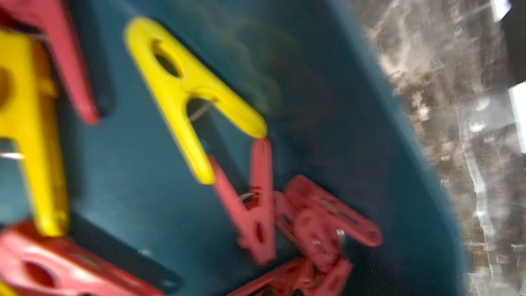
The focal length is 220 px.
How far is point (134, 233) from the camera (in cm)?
8.9
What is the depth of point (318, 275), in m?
0.130
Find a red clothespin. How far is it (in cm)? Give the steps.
Location: (252, 214)
Edges: (224, 207), (273, 200)
Apparent size = √((273 - 224)² + (207 - 200)²) = 49 px
Real size ≈ 2.3 cm
Depth = focal length · real size / apparent size = 220 · 2.3 / 49 = 10.3 cm
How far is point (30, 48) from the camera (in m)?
0.063
